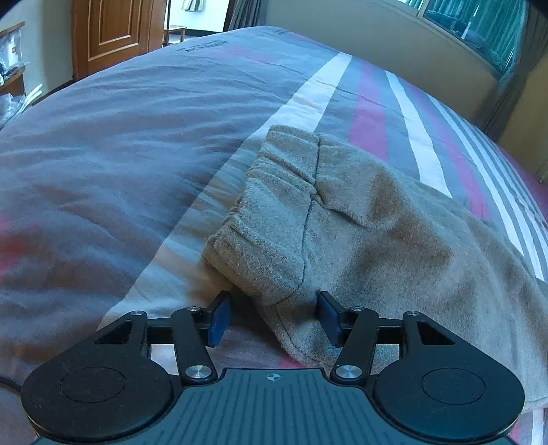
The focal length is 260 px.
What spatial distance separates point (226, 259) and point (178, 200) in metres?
0.075

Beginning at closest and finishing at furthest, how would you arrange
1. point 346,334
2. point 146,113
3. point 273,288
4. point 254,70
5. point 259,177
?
point 346,334 < point 273,288 < point 259,177 < point 146,113 < point 254,70

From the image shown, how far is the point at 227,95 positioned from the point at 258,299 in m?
0.272

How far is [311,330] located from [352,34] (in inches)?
66.71

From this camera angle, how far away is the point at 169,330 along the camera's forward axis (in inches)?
3.24

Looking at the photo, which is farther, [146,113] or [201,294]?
[146,113]

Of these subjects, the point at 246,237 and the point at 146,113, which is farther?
the point at 146,113

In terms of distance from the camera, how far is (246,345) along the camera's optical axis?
0.124 meters

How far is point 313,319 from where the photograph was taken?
126mm

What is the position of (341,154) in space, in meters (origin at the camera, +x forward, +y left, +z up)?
(0.193, -0.052, 0.062)

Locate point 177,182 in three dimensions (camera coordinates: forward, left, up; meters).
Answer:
(0.180, 0.075, 0.038)

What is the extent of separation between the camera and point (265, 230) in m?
0.132

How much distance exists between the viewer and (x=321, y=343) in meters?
0.123

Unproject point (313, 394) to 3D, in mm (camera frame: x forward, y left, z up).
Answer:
(50, -9, -38)

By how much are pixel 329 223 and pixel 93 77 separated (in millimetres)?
396

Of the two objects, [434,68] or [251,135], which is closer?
[251,135]

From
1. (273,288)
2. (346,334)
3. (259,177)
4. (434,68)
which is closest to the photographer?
(346,334)

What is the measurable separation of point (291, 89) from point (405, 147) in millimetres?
196

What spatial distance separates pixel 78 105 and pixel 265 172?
0.264 m

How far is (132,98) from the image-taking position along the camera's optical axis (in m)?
0.234

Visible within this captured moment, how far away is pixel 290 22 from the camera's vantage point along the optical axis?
3.889 ft

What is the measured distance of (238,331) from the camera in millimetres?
127

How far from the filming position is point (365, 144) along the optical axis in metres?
0.296
